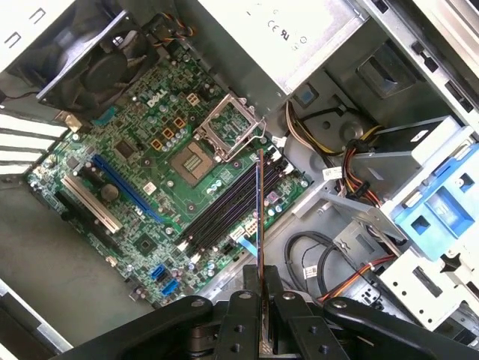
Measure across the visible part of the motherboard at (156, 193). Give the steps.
True span ~ 24.7 cm
Edge pixels: (97, 248), (248, 108)
Span in the image = sqrt((248 - 97)**2 + (248 - 108)**2) = 206 px
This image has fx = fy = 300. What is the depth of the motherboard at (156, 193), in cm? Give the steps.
Depth = focal length * true span / span in the image = 300 * 24.7 / 206 = 36.0 cm
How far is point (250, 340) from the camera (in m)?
0.083
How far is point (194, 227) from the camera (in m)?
0.354
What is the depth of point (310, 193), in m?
0.369
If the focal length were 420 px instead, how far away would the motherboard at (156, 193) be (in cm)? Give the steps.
Depth = focal length * true span / span in the image = 420 * 24.7 / 206 = 50.4 cm
